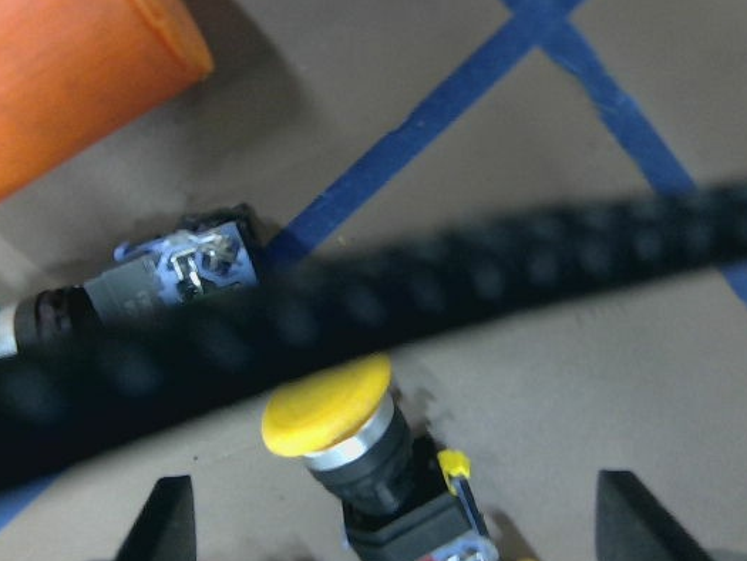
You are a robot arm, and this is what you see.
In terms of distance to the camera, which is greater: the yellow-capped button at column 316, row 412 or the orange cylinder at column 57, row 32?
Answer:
the yellow-capped button
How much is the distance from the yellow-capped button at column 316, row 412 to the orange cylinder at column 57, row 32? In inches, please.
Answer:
4.1 in
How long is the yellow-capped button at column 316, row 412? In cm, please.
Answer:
3.4 cm
